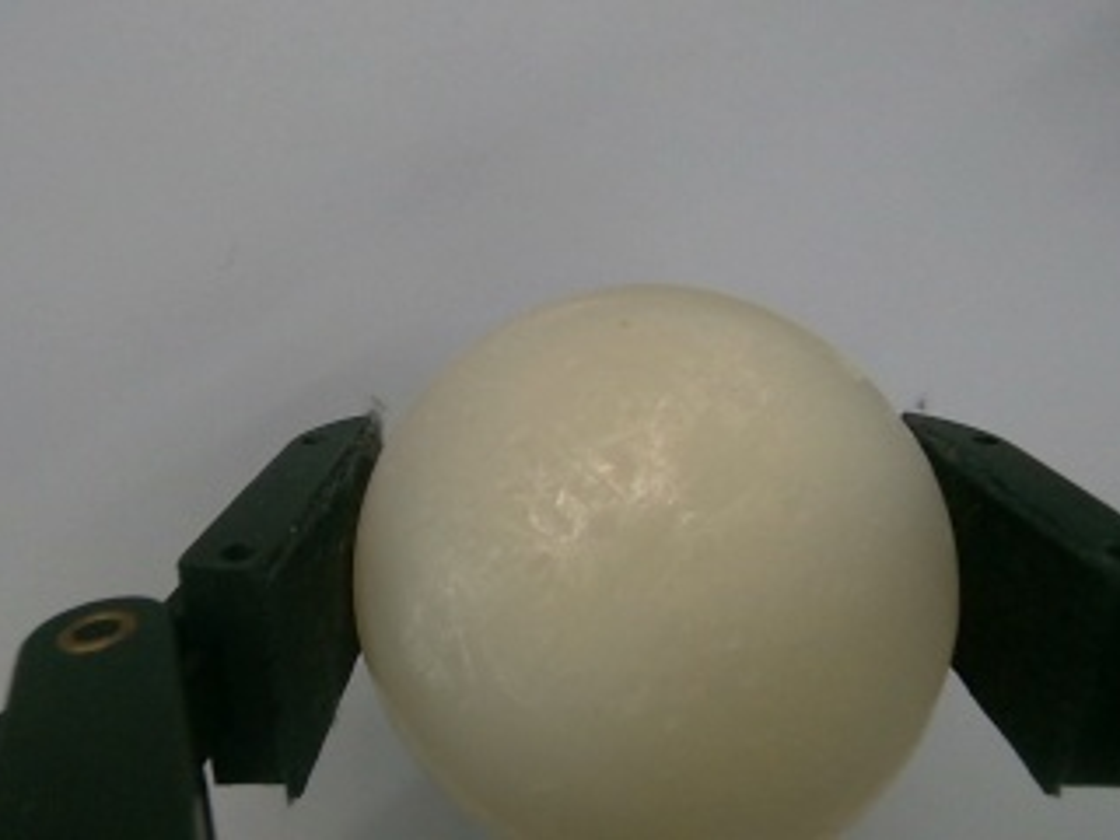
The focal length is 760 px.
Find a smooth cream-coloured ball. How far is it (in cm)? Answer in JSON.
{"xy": [656, 579], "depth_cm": 6.9}
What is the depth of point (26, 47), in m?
0.201
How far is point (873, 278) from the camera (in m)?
0.174
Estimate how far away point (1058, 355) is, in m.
0.167
